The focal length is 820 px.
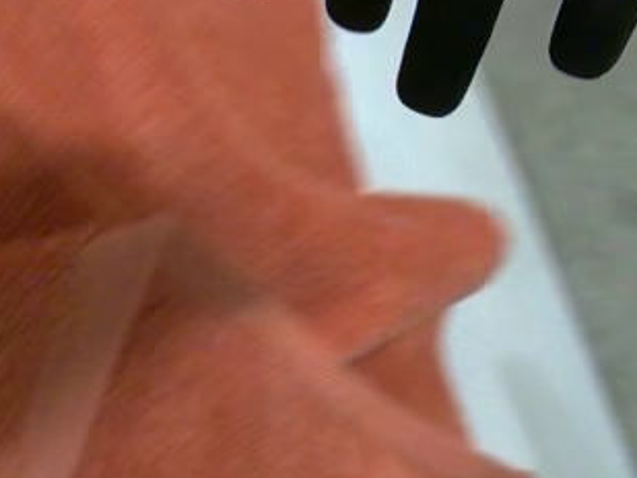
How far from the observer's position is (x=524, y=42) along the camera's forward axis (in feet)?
2.112

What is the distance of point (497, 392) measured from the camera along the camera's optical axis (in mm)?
474

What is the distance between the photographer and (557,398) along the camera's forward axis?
1.814ft

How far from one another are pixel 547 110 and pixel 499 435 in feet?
0.922

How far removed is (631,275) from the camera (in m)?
0.604

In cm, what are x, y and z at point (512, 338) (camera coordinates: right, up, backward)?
(12.1, -6.4, -53.0)

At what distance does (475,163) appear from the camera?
61.2cm

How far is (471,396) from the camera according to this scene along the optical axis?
1.452 ft

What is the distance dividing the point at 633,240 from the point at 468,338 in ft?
0.643

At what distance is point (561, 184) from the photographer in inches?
24.77

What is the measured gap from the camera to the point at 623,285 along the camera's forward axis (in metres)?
0.606

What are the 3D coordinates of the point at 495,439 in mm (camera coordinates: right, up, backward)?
(95, -109, -445)

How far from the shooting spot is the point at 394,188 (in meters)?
0.475

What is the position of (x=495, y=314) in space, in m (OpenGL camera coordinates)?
(0.109, -0.048, -0.523)
